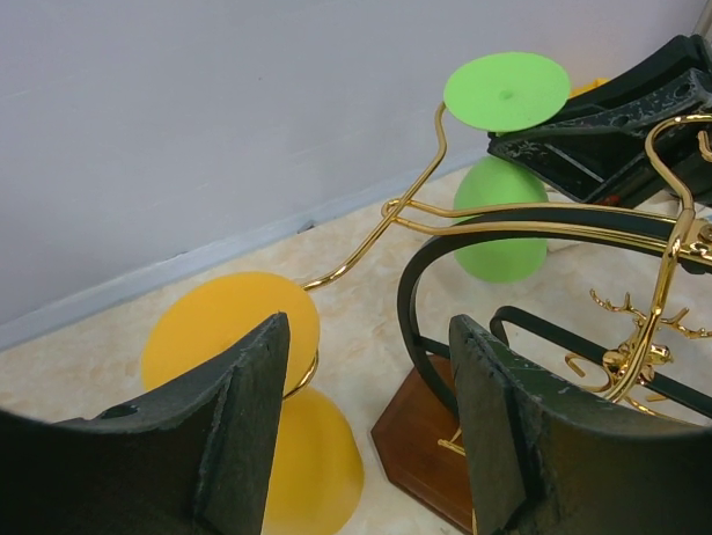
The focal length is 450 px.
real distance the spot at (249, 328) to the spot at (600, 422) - 153 millimetres.
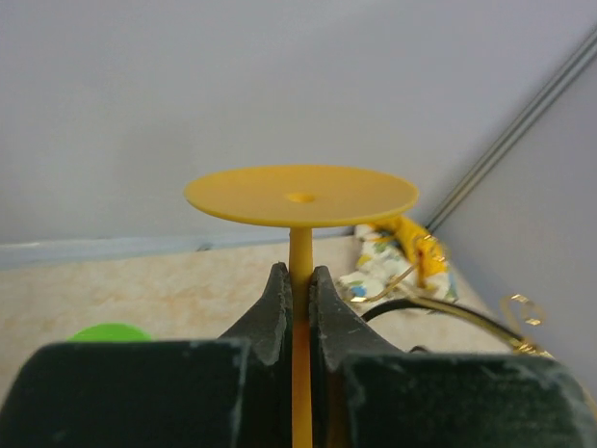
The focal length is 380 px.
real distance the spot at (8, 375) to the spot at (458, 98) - 783 millimetres.
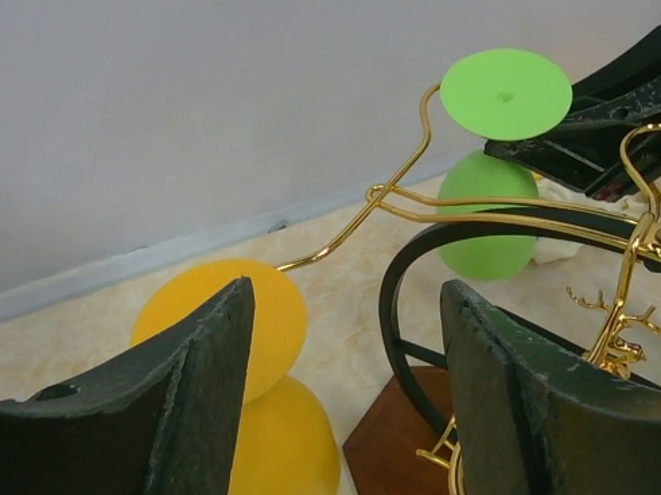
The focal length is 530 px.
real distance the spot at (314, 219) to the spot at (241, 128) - 141 millimetres.
